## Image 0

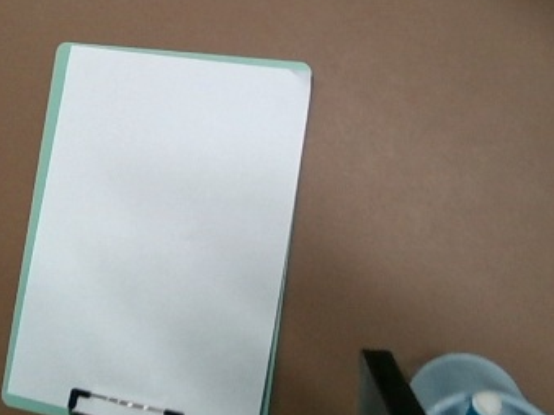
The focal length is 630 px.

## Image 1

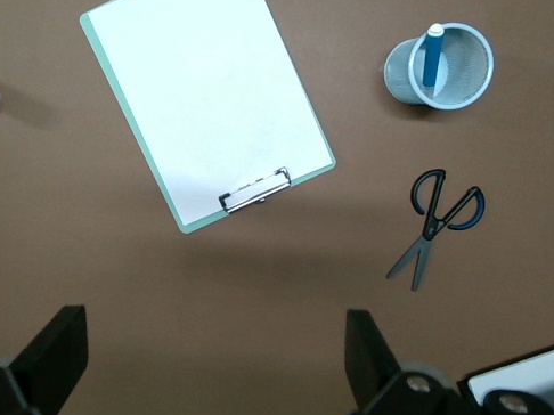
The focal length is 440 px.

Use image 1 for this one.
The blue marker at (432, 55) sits 16 in from the gripper's fingertips.
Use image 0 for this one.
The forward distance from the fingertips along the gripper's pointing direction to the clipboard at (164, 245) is 13 in.
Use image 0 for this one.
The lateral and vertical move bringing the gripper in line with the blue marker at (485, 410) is 6 in to the right and 4 in down.
